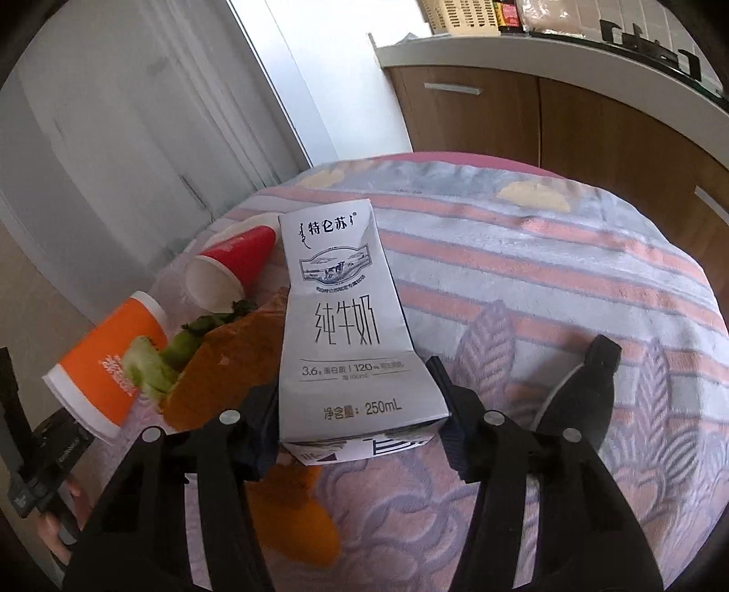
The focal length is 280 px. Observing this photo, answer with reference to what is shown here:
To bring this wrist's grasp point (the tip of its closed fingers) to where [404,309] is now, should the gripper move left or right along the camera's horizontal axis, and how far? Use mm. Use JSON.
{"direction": "right", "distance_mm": 21}

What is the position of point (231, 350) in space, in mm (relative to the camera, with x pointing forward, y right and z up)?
(121, -63, -26)

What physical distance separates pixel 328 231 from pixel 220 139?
863 mm

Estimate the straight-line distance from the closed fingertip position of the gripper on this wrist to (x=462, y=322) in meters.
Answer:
0.055

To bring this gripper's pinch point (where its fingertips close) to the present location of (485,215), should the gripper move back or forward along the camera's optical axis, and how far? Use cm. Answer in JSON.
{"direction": "forward", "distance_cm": 3.8}

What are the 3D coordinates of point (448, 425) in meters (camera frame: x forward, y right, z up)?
(0.084, 0.028, -0.043)

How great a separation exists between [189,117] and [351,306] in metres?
0.921

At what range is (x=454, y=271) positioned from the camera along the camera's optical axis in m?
0.154

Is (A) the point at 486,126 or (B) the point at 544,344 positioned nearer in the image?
(B) the point at 544,344

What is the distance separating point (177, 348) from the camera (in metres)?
0.123

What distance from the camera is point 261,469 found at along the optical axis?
65 millimetres

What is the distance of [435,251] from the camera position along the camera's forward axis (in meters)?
0.165

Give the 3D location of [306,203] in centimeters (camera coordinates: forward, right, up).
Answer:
(24.1, -5.2, 8.4)

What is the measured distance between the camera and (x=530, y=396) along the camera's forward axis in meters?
0.105

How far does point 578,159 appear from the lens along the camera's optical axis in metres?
0.246

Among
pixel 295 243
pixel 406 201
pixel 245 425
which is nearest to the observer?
pixel 245 425

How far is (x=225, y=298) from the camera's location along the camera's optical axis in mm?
180

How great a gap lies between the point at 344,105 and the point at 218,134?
470 millimetres

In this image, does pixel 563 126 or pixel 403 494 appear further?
pixel 563 126

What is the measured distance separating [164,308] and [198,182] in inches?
30.03

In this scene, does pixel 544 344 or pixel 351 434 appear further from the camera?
pixel 544 344

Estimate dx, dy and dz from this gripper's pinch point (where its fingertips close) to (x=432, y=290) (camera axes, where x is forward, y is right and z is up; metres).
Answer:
(0.023, 0.036, 0.040)

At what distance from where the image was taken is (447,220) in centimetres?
17.6

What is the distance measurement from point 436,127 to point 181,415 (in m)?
0.616

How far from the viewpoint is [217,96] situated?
609mm

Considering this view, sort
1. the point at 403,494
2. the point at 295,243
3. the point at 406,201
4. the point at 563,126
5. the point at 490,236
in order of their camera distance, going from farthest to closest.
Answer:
the point at 563,126 → the point at 406,201 → the point at 490,236 → the point at 295,243 → the point at 403,494
